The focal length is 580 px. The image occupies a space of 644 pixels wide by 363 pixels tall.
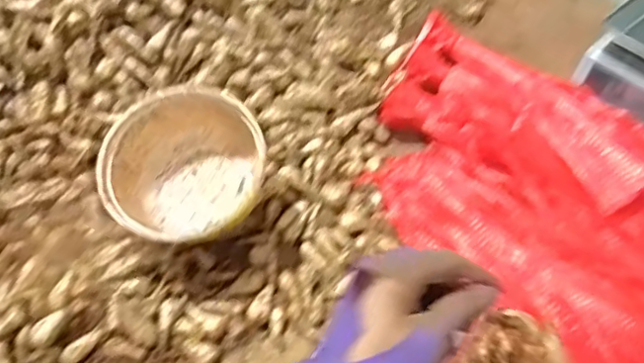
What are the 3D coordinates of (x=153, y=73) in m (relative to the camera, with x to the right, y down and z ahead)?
(-0.205, -0.132, 0.747)

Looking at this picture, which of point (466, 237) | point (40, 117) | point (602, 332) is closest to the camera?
point (602, 332)

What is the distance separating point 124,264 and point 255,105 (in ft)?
0.869

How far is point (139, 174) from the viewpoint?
0.699 meters

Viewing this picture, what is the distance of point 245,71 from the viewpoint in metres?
0.772

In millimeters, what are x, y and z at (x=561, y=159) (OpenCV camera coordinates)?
(301, -27, 711)

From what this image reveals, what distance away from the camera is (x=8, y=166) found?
0.763 meters

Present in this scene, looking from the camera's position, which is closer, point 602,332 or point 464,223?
point 602,332

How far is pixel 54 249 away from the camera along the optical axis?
64.7 cm

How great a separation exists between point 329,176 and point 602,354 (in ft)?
1.220

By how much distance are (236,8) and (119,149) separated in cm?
27.6

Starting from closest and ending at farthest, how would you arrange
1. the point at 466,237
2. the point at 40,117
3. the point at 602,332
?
the point at 602,332 < the point at 466,237 < the point at 40,117

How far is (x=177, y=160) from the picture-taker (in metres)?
0.718

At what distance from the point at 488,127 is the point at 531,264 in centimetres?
19.1

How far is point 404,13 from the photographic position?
97.3 cm

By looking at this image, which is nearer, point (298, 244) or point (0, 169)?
point (298, 244)

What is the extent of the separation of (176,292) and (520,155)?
1.460ft

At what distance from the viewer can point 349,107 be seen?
788mm

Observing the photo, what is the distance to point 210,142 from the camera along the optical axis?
71.7 cm

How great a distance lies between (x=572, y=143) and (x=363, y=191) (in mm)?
268

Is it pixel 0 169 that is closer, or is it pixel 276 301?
pixel 276 301

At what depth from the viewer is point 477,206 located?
0.703 metres

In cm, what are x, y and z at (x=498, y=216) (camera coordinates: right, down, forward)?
(21.6, 4.2, 69.7)
